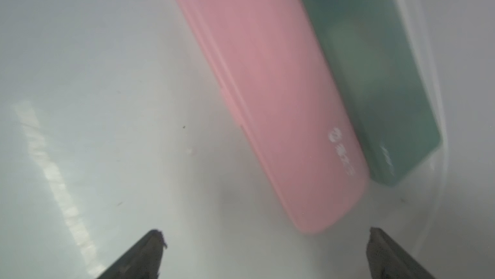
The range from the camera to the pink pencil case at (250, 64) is 13 centimeters.
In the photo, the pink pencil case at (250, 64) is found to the left of the gripper.
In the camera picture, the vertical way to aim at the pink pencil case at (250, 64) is up.
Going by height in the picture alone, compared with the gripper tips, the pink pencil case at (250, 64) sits higher.
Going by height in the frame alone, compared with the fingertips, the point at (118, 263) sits lower.
